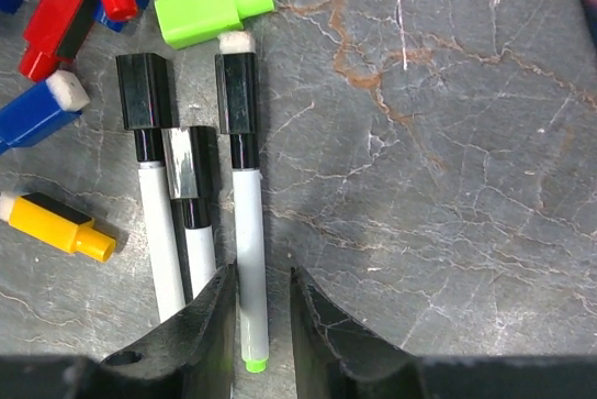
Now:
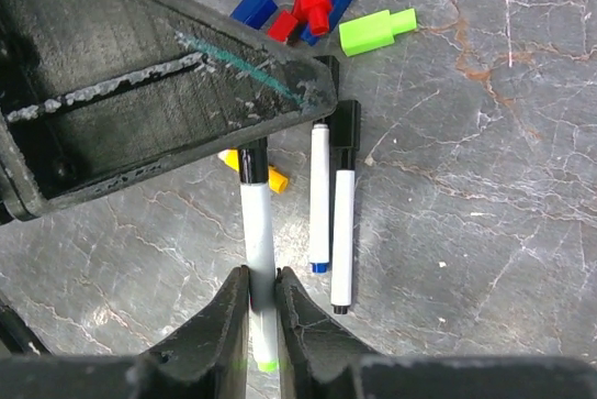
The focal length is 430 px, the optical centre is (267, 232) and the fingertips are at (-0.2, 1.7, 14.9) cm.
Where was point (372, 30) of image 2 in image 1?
[208, 9]
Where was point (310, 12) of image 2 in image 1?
out of view
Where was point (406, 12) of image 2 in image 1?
out of view
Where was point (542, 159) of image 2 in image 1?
[449, 196]
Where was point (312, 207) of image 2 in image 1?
[156, 273]
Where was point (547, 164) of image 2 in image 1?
[454, 202]
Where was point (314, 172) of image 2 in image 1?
[151, 225]
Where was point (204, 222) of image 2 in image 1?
[2, 303]
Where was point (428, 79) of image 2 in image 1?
[297, 86]
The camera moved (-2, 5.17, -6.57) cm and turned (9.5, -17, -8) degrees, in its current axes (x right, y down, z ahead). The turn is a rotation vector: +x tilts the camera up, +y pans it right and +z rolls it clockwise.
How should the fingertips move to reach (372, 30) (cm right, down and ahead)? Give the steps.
In image 1: (208, 9)
Lens distortion: small
With the camera's turn undone = (208, 9) rotated by (-9.5, 17, 8) degrees = (361, 94)
Parallax in y = 94 - 30 = 64 px
Pixels from centre = 94 - 232 = -138 px
Depth = (focal length · move down - pixels from centre · move ahead) / parallax = (430 · 5.17 - (-138) · (-6.57)) / 64 = (2223.1 - 906.66) / 64 = 1316.44 / 64 = 20.6 cm
Right of the camera = (x - centre x) · depth / focal length = (372 - 267) · 20.6 / 430 = 5.0 cm
Down from the camera = (y - centre y) · depth / focal length = (30 - 232) · 20.6 / 430 = -9.7 cm
Offset = (right, down, depth) - fingertips = (5.0, -9.7, 20.6) - (-0.2, 1.7, 14.9) = (5.2, -11.4, 5.7) cm
If I closed now, would that point be between the fingertips? no
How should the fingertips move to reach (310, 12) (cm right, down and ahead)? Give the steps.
In image 1: out of view, so can't triangulate
Depth ≈ 20.0 cm
Right of the camera = (x - centre x) · depth / focal length = (310 - 267) · 20.0 / 430 = 2.0 cm
Down from the camera = (y - centre y) · depth / focal length = (12 - 232) · 20.0 / 430 = -10.2 cm
Offset = (right, down, depth) - fingertips = (2.0, -10.2, 20.0) - (-0.2, 1.7, 14.9) = (2.2, -11.9, 5.1) cm
If I closed now, would that point be between the fingertips? no
